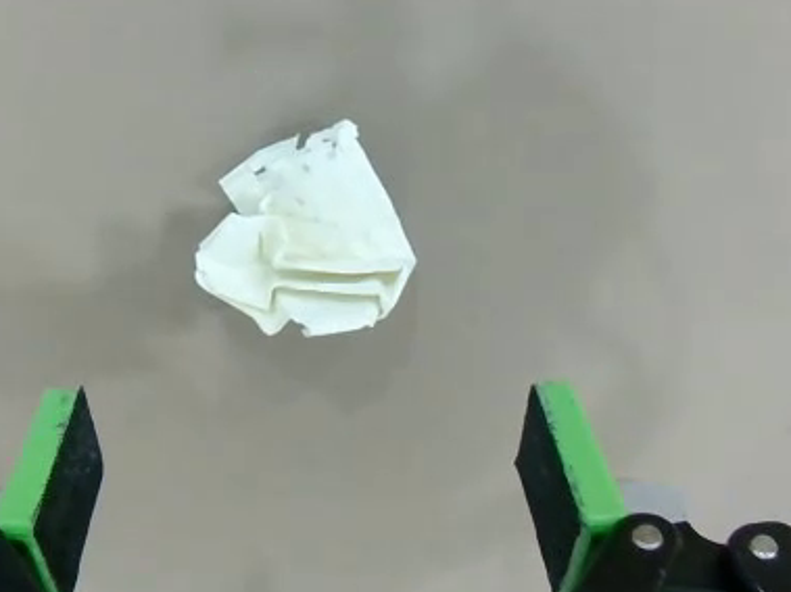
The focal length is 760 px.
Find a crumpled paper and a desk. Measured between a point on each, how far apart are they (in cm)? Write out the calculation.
Crumpled paper: at (307, 232), depth ≈ 21.9 cm
Desk: at (700, 194), depth ≈ 22.9 cm
Gap across the image ≈ 12.9 cm
Depth gap = 22.9 − 21.9 = 1.0 cm
Distance = √(gap across the image² + depth gap²) = √(12.9² + 1.0²) = 12.9 cm
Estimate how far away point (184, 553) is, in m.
0.26
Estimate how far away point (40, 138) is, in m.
0.23
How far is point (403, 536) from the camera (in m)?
0.25
